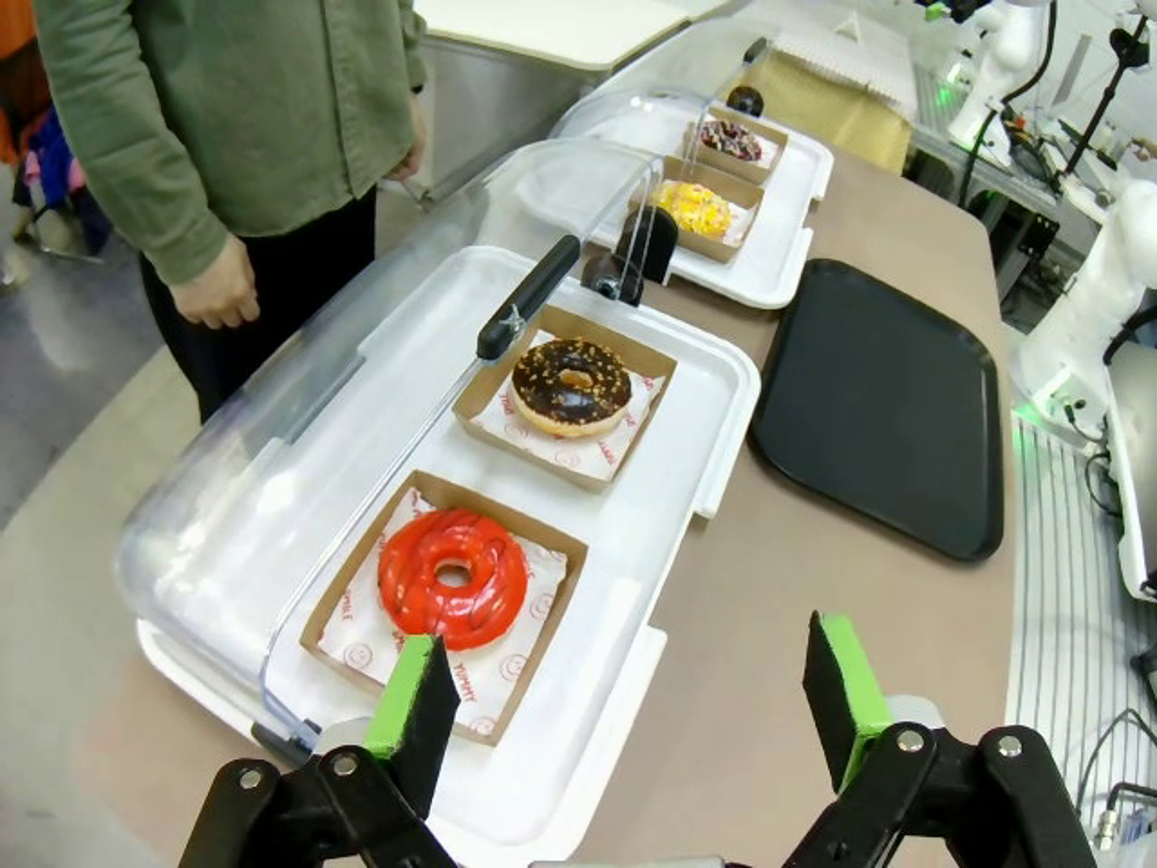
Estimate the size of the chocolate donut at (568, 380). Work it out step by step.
Real span ≈ 9.4 cm
Edges: (512, 387), (630, 387)
Span in the image = 630 - 512 = 118 px
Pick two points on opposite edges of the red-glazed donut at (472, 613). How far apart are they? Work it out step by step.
Real span ≈ 9.5 cm
Edges: (382, 551), (520, 603)
Span in the image = √((520 - 382)² + (603 - 551)²) = 147 px
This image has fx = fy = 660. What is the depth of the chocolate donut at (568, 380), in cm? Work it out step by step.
Depth = focal length × real span / span in the image = 660 × 9.4 / 118 = 52.6 cm
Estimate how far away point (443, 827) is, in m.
0.324
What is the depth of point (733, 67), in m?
0.665
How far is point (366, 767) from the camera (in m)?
0.091
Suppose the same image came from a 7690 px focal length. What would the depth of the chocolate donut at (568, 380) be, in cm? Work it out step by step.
Depth = focal length × real span / span in the image = 7690 × 9.4 / 118 = 612.6 cm
